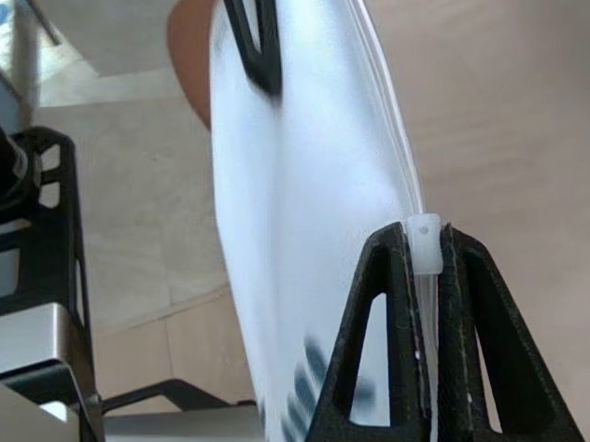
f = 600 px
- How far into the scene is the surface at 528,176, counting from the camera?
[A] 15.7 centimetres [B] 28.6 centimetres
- B
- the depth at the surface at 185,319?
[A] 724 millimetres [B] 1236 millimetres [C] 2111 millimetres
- B
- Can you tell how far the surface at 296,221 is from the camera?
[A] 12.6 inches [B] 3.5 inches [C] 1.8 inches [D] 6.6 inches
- D
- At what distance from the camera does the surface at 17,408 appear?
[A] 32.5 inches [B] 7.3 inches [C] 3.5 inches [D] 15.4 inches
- D
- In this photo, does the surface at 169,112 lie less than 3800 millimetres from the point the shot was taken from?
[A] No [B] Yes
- B
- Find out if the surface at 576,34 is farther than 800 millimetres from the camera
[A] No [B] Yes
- A
